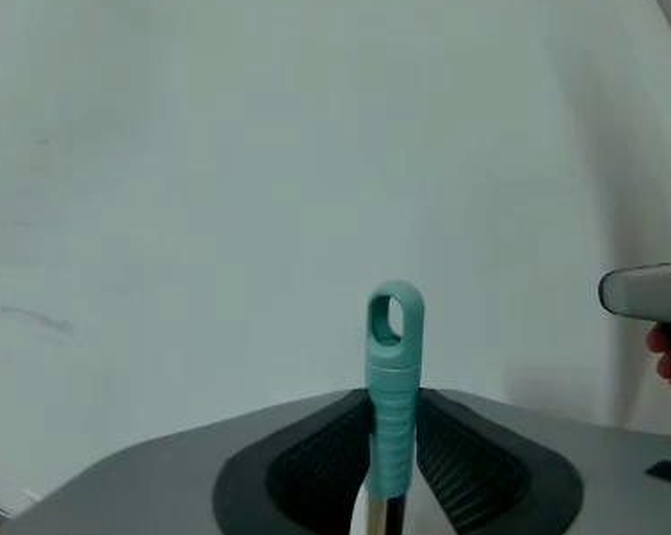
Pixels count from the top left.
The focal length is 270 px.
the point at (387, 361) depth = 9.9 centimeters
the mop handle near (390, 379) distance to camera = 9.9 centimeters
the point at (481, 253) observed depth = 24.0 centimeters
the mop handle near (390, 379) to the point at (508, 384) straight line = 27.4 centimeters
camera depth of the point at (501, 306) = 25.2 centimeters
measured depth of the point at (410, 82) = 20.8 centimeters
